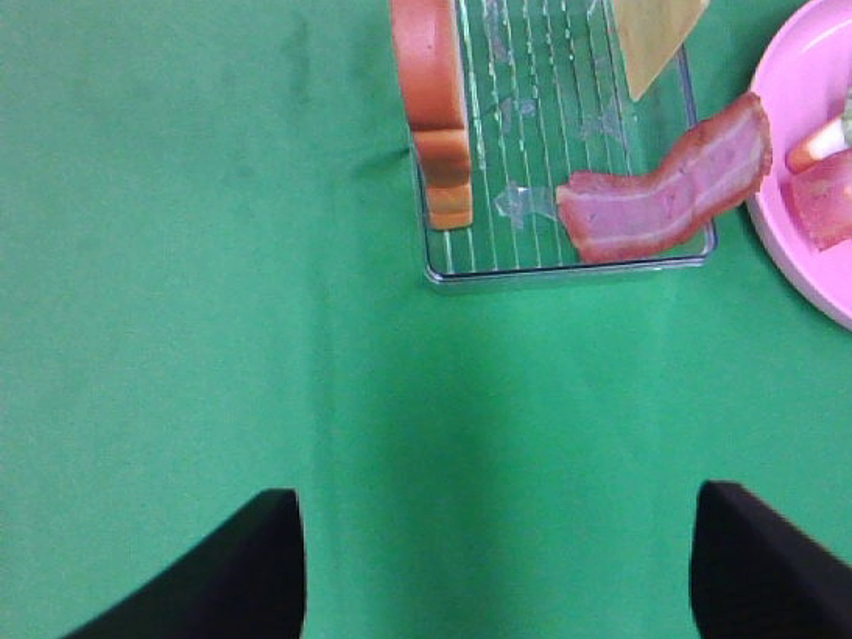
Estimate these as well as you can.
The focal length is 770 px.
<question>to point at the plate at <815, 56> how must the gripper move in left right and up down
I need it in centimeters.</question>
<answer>17.8 to the right, then 6.6 up</answer>
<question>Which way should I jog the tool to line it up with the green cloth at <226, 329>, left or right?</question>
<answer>left</answer>
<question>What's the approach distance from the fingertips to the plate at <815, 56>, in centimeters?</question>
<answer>34.2</answer>
